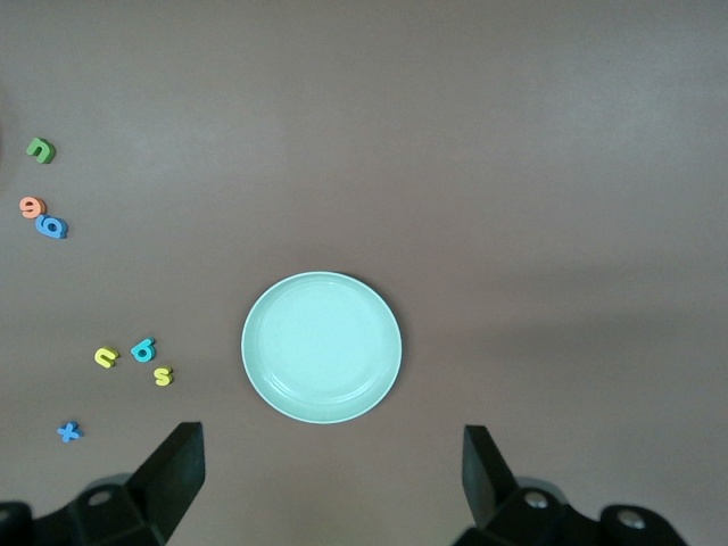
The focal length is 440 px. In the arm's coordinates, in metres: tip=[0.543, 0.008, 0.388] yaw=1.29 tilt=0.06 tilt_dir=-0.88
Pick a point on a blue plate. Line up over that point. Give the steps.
Blue plate: at (322, 340)
Spot straight below the gripper: (365, 270)
Offset right in the picture: about -0.056 m
Offset up in the picture: about -0.090 m
Picture right, in the arm's axes = (cos(yaw), sin(yaw)) = (cos(1.29), sin(1.29)) = (0.277, 0.961)
Picture up, in the arm's axes = (-sin(yaw), cos(yaw)) = (-0.961, 0.277)
Move = offset right * picture right + offset up * picture up = -0.056 * (0.277, 0.961) + (-0.090) * (-0.961, 0.277) = (0.071, -0.079) m
Goal = tip + move = (0.543, 0.008) + (0.071, -0.079) = (0.614, -0.071) m
Distance to move = sqrt(0.071^2 + (-0.079)^2) = 0.106 m
Lined up before moving (within 0.02 m)? 0.106 >= 0.02, so no
